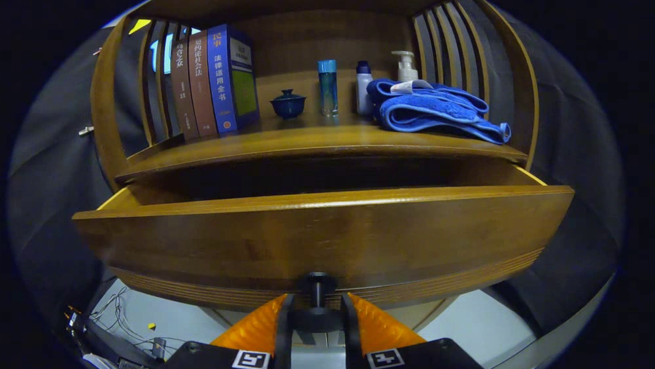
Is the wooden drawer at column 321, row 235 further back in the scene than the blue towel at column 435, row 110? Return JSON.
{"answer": false}

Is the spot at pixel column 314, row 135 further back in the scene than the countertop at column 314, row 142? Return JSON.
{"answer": true}

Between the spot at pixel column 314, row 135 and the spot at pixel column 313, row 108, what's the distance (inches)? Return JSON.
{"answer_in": 12}

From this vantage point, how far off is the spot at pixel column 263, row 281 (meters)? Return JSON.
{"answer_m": 0.13}

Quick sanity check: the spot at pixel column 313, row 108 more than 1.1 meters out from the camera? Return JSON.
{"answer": false}

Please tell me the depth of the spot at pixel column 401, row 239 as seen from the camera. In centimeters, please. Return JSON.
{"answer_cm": 11}

